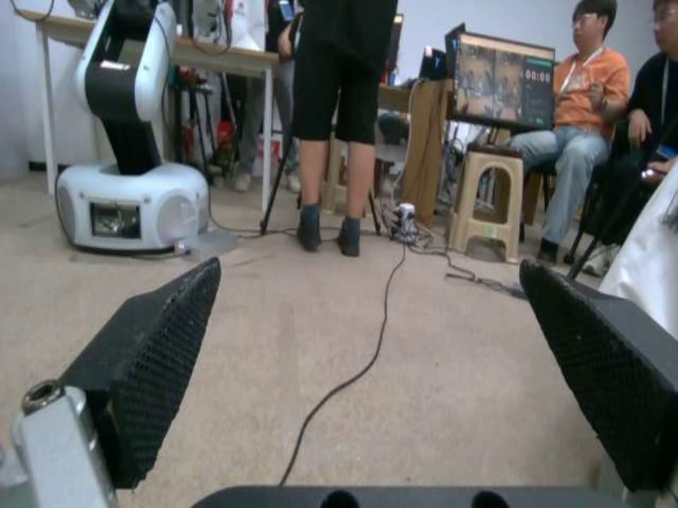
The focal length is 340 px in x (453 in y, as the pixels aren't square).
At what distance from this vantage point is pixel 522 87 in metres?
1.721

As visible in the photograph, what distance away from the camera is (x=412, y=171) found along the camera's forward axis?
225.0cm

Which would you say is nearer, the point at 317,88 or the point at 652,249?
the point at 652,249

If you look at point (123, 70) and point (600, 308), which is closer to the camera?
point (600, 308)

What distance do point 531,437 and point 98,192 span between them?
1.381m

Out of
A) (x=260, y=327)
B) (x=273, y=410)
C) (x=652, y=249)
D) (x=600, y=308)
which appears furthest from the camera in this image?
(x=260, y=327)

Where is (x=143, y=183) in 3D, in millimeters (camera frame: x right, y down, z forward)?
(-709, -185, 1229)

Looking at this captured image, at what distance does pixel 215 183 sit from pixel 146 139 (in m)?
1.120

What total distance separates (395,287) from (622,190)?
1.313 m

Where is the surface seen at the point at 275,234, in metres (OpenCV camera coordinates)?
(-0.321, -0.067, 1.666)

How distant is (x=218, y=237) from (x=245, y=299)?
1.496ft

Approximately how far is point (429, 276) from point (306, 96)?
2.555ft

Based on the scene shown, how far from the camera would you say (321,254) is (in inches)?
59.90

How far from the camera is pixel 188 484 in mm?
538

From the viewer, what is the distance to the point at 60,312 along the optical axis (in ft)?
2.918

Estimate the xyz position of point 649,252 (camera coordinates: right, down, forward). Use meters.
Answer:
(0.441, -0.001, 0.498)

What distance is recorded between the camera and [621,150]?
179.2 cm

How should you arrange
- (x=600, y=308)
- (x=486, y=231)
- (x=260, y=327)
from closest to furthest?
(x=600, y=308) → (x=260, y=327) → (x=486, y=231)

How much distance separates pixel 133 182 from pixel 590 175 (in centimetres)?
214.1

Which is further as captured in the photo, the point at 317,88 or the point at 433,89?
the point at 433,89

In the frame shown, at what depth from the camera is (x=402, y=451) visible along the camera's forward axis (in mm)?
642

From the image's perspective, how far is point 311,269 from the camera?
1.347 metres

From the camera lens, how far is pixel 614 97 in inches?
74.39
